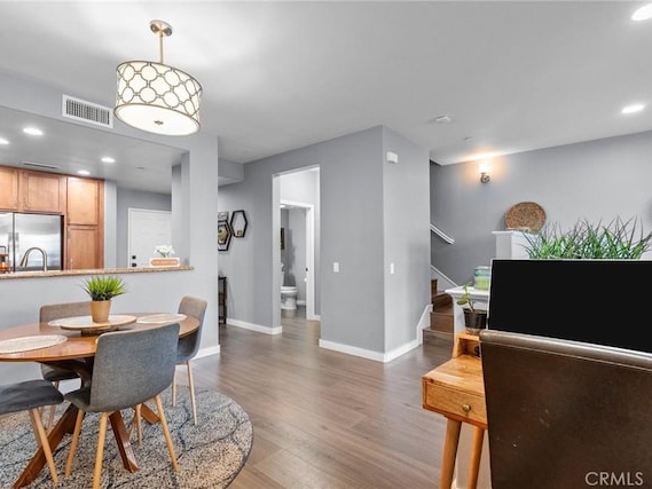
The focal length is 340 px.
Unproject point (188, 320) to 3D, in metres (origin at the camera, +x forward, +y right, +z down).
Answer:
(2.40, -0.99, 0.54)

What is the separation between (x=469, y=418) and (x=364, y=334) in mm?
2651

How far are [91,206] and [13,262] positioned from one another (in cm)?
133

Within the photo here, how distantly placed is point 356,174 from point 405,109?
91cm

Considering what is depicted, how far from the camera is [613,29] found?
7.23 feet

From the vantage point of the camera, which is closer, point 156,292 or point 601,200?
point 156,292

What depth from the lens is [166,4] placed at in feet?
6.13

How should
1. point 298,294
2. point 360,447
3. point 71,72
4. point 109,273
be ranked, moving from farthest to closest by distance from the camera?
point 298,294 → point 109,273 → point 71,72 → point 360,447

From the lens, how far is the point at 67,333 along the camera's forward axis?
6.52ft

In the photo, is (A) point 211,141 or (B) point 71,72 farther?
(A) point 211,141

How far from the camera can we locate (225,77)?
2.69 metres

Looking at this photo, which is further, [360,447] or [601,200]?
[601,200]

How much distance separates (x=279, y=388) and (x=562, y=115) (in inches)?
159

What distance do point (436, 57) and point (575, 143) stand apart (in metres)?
3.47

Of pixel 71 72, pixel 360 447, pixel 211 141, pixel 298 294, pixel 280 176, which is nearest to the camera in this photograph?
pixel 360 447

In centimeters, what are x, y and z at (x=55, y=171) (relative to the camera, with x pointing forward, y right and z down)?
(485, -397, -108)

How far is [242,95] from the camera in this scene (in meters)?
3.03

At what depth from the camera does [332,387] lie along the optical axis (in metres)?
3.03

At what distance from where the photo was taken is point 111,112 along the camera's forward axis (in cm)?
313

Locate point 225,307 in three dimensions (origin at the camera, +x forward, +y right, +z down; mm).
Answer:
(5650, -1707, 1065)

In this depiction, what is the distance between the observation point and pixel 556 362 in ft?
2.91

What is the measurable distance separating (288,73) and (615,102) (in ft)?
10.6

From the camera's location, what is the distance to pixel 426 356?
3.99 meters
